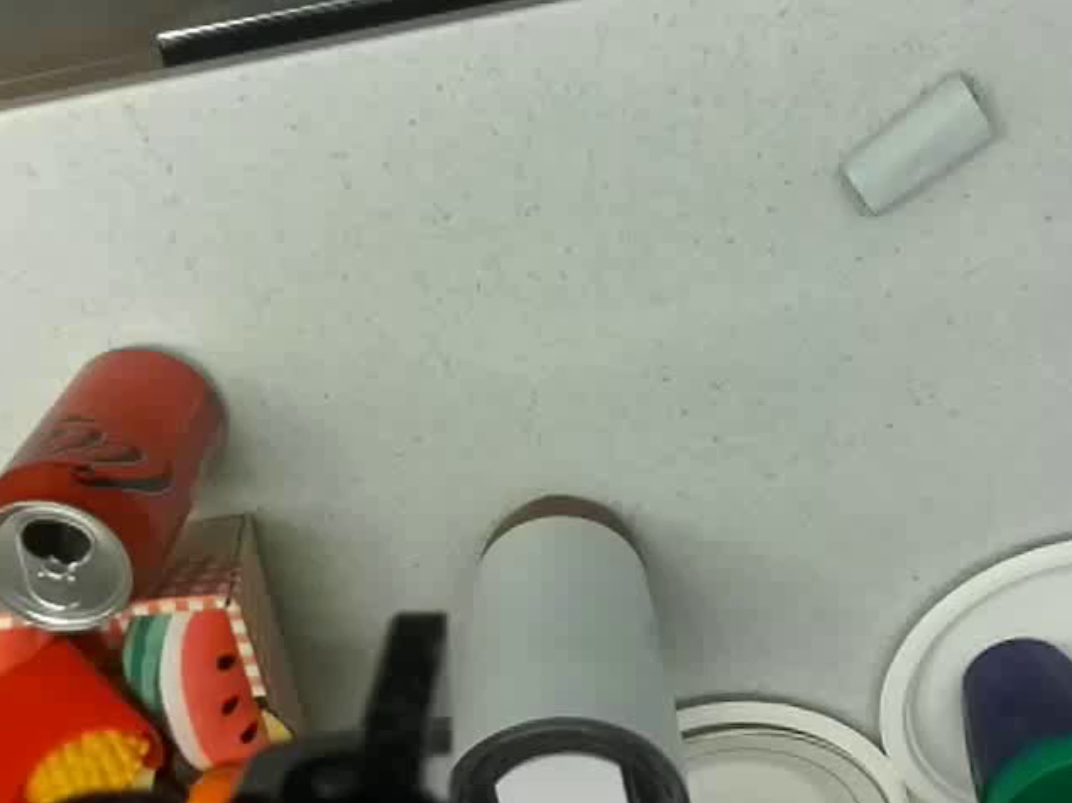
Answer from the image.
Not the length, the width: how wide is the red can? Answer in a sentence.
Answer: Edge to edge, the red can spans 0.065 m.
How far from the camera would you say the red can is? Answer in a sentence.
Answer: The z-distance from the camera to the red can is 0.429 m.
